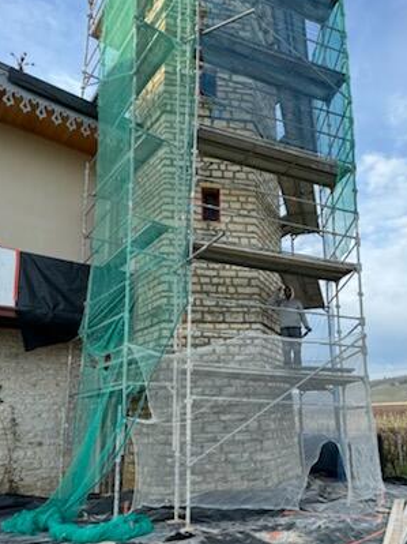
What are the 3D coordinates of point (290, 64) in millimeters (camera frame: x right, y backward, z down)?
(1768, -9364, -3931)

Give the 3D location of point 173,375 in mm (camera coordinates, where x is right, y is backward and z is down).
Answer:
(-412, -6735, 1562)

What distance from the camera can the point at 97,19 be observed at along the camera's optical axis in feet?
43.1

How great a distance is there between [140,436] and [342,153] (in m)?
6.43

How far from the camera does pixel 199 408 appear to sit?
23.7 ft

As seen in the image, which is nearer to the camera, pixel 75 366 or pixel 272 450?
pixel 272 450

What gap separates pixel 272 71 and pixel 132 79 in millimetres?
2816

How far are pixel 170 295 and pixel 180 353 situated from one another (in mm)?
1068

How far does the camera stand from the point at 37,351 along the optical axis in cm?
932

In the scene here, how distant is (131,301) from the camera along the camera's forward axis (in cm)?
835

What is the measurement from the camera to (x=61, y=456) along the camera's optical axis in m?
8.91

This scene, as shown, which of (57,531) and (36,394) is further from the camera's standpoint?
(36,394)

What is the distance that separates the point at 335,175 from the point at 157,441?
5.88m

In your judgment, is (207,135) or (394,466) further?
(394,466)

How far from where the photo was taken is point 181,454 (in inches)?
273

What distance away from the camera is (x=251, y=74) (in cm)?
947

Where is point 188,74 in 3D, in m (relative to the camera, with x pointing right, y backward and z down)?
(-0.16, -8.04, -3.12)

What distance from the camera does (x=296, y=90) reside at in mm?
9727

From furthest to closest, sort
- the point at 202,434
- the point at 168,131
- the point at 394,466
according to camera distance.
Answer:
the point at 394,466
the point at 168,131
the point at 202,434

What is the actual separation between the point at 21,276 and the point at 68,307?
3.11ft

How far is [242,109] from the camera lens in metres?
9.38

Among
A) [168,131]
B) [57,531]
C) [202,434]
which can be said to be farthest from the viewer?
[168,131]

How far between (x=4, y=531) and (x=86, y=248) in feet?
19.4
